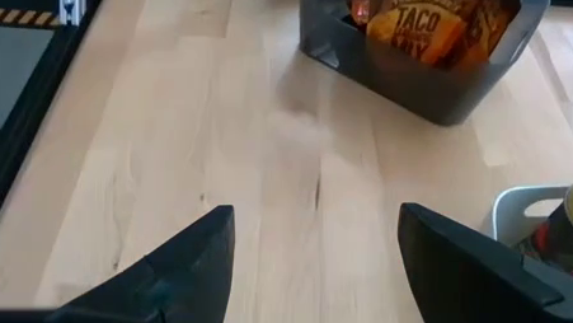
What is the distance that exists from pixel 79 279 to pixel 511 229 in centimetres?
27.7

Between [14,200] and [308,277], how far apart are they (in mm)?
224

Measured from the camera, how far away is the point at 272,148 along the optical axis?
35.1 cm

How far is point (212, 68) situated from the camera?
1.313 ft

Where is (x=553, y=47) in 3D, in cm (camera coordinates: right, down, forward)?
(29.7, -12.7, 46.3)

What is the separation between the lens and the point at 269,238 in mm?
303

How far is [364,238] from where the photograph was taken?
0.309 metres

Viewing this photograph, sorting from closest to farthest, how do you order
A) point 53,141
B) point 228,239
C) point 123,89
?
1. point 228,239
2. point 53,141
3. point 123,89

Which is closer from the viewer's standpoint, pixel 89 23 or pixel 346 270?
pixel 346 270

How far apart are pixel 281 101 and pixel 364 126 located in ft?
0.259

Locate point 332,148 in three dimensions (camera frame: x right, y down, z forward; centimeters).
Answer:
(3.9, -1.2, 35.7)

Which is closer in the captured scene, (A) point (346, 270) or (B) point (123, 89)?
(A) point (346, 270)

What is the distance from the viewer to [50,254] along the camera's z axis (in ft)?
0.919

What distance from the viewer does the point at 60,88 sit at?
369 mm

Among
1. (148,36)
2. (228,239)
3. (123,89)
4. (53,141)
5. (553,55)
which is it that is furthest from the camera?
(553,55)

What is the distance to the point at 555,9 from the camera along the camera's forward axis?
0.508 meters

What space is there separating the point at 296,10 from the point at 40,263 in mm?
354

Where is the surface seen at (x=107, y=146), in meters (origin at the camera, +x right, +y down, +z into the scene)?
(-0.148, -0.012, 0.336)

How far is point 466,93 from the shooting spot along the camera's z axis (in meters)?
0.340

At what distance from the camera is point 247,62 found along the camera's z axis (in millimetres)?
409

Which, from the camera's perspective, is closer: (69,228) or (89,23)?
(69,228)

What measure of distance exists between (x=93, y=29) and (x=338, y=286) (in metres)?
0.349

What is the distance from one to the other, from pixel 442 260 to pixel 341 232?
0.229 meters
